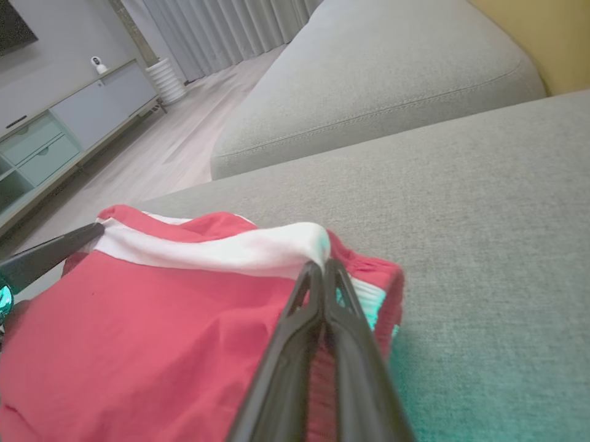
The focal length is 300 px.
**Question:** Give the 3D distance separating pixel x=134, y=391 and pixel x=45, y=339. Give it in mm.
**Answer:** 105

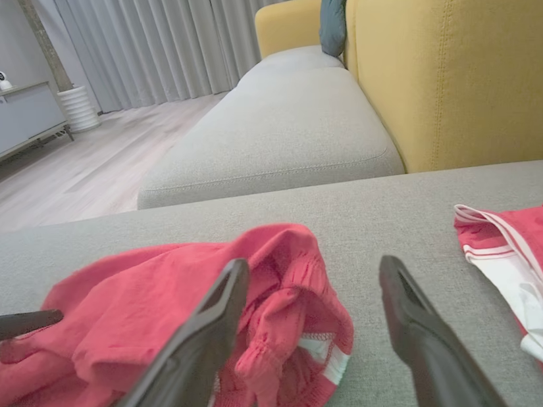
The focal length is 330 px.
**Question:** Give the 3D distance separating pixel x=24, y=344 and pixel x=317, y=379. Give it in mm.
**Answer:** 205

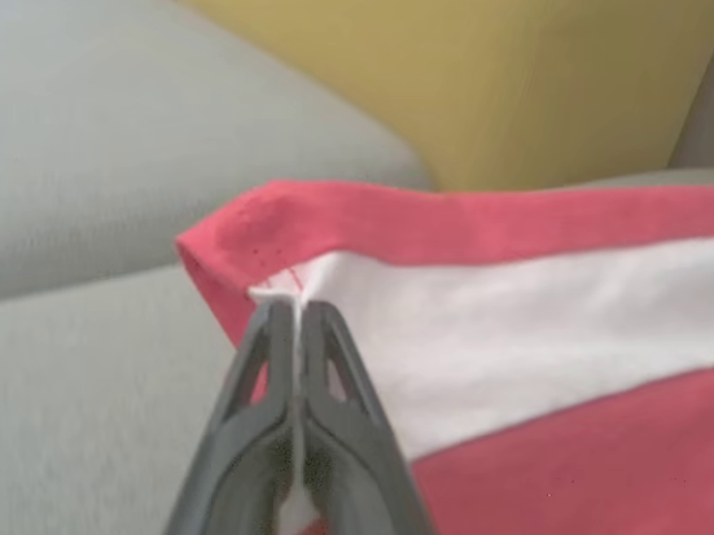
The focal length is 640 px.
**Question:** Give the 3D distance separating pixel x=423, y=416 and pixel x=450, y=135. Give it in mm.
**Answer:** 656

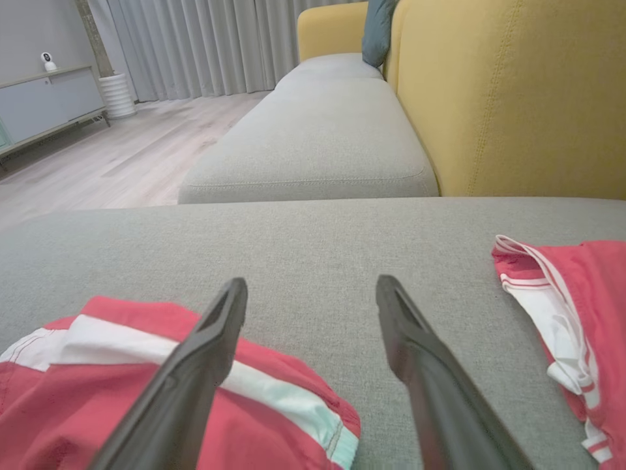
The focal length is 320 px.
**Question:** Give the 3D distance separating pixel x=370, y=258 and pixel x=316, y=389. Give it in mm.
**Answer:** 182

